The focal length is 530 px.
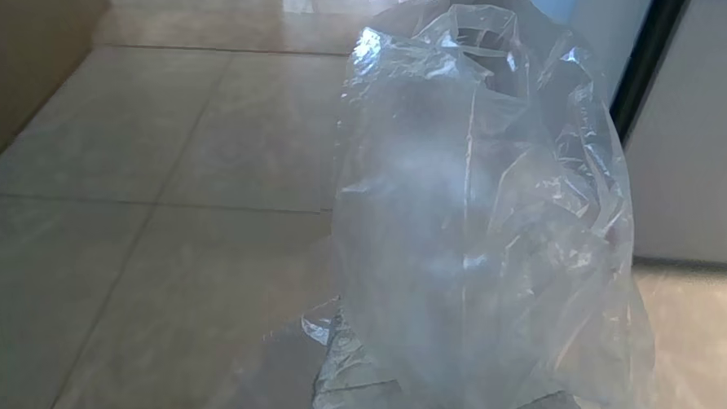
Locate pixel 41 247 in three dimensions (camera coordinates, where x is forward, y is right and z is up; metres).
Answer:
(0.987, -0.600, -0.080)

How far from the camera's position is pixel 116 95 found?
4.398ft

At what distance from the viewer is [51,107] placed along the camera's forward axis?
51.39 inches

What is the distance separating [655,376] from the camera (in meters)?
0.771

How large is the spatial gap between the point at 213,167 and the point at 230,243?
0.749ft

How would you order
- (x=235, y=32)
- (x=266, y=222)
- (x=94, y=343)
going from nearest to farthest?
(x=94, y=343) → (x=266, y=222) → (x=235, y=32)

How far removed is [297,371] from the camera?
802mm

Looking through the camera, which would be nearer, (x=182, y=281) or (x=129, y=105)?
(x=182, y=281)

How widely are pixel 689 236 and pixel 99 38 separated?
157.8 centimetres

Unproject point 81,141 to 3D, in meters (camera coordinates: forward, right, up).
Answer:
(1.211, -0.641, 0.143)

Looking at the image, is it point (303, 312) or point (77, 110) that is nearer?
point (303, 312)

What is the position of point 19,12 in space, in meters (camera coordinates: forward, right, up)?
(1.222, -0.784, 0.437)

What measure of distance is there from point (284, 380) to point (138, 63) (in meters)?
1.046

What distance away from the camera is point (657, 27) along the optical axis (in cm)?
65.2

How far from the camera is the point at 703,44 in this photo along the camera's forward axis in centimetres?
64.7

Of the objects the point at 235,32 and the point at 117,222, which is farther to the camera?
the point at 235,32

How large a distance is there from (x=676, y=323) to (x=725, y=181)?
24.6 centimetres

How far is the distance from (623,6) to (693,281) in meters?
0.532

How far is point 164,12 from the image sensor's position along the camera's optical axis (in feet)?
5.467

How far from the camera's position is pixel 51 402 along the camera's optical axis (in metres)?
0.771

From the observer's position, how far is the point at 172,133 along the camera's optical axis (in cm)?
123.0

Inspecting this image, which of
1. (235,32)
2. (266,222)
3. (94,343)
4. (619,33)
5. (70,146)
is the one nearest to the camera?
(619,33)

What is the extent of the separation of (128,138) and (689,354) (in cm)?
119.4
